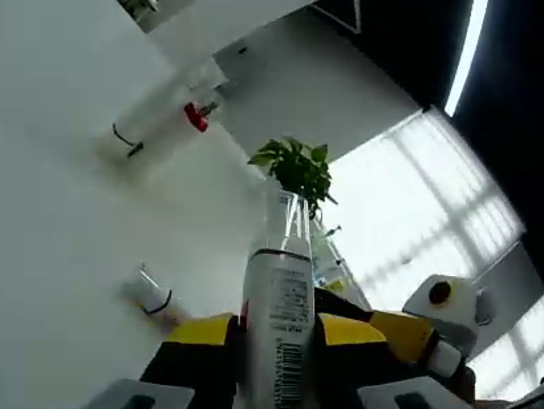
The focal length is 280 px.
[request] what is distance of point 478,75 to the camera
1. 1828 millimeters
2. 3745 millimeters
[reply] 1. 1828 millimeters
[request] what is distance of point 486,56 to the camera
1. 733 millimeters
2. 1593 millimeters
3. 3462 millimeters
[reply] 2. 1593 millimeters
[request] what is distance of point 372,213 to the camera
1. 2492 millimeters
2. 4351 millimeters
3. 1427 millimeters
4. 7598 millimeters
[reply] 1. 2492 millimeters
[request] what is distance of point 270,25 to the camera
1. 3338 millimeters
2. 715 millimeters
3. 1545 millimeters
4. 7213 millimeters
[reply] 1. 3338 millimeters
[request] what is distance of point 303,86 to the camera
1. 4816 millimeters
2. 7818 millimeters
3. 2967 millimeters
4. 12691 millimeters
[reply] 3. 2967 millimeters
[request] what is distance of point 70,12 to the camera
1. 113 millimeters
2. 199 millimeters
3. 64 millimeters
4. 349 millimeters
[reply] 4. 349 millimeters
